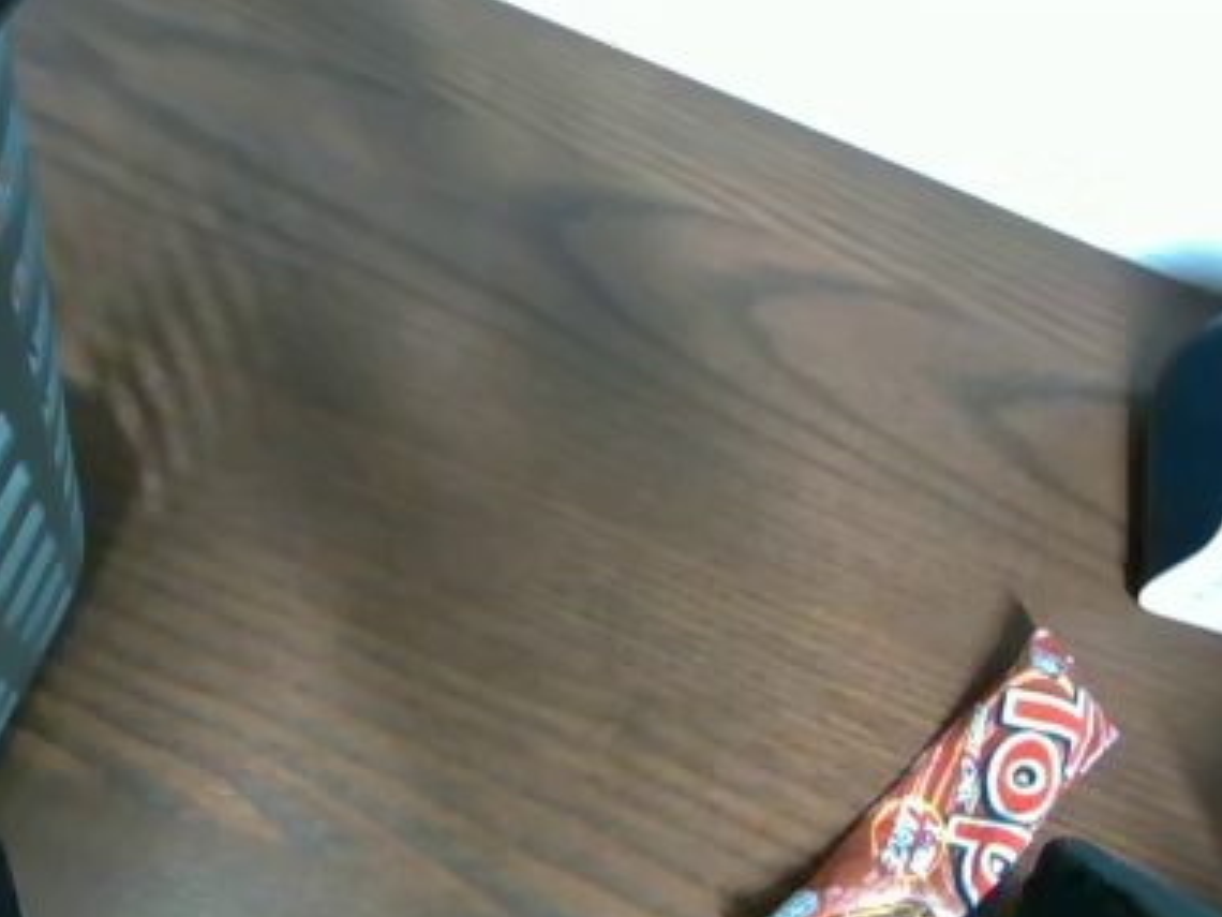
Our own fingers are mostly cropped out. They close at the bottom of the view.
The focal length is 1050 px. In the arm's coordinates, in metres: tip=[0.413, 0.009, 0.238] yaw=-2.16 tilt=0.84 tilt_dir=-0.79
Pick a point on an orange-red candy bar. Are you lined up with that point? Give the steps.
Orange-red candy bar: at (940, 834)
Where the gripper would land if lowered vertically: (329, 912)
Gap right in the image ≈ 0.199 m
Gap up in the image ≈ 0.026 m
Image right, in the arm's axes = (cos(yaw), sin(yaw)) = (cos(-2.16), sin(-2.16)) = (-0.556, -0.831)
Image up, in the arm's axes = (-sin(yaw), cos(yaw)) = (0.831, -0.556)
Move = gap right × image right + gap up × image up = 0.199 × (-0.556, -0.831) + 0.026 × (0.831, -0.556) = (-0.089, -0.180) m
Target = tip + move = (0.413, 0.009) + (-0.089, -0.180) = (0.324, -0.171) m
Distance to move = √((-0.089)² + (-0.180)²) = 0.201 m
Lined up (within 0.02 m)? 0.201 ≥ 0.02, so no
